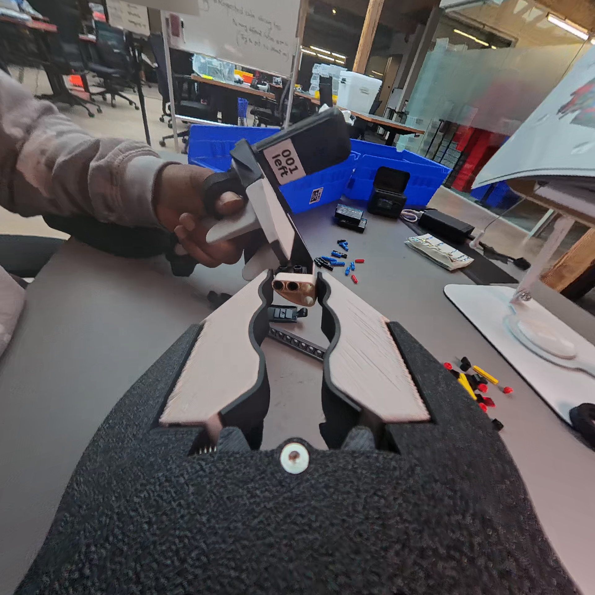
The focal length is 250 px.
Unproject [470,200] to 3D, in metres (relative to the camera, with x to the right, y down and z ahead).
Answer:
(2.906, -1.640, 4.199)

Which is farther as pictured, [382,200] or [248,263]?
[382,200]

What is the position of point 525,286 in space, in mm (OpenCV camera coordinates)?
(326, -16, 356)

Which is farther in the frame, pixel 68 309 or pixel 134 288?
pixel 134 288

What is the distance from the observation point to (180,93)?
2.580m

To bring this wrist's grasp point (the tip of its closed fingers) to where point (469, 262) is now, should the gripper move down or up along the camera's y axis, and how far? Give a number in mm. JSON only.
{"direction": "up", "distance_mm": 49}

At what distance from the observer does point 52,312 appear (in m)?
0.215

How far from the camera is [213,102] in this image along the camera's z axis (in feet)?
8.718

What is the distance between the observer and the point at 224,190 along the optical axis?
0.630 feet

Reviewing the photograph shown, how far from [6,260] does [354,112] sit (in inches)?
141.55

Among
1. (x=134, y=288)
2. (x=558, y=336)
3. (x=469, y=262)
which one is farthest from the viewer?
(x=469, y=262)

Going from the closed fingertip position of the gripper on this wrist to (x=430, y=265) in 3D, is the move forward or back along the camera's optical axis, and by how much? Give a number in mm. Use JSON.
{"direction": "forward", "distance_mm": 278}

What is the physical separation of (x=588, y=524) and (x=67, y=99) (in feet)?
17.935

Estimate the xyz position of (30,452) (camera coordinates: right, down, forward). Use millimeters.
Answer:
(-153, 89, 143)

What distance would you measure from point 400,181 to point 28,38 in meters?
4.903

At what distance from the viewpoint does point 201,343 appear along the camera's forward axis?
85mm

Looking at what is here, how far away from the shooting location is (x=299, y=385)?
0.210m

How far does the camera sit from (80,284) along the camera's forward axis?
0.806ft

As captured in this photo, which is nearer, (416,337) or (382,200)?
(416,337)

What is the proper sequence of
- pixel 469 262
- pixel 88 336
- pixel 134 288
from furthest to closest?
pixel 469 262 → pixel 134 288 → pixel 88 336

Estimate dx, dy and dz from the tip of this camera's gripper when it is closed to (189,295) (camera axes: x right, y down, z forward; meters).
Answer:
(-0.114, 0.012, 0.111)

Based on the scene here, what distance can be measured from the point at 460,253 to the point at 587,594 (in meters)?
0.433

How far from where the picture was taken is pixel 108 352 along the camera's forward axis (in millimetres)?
199

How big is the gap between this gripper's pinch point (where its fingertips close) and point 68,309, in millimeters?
216

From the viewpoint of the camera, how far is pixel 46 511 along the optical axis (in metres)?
0.127

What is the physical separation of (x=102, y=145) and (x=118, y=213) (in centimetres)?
6.6

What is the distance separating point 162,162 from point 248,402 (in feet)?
0.858
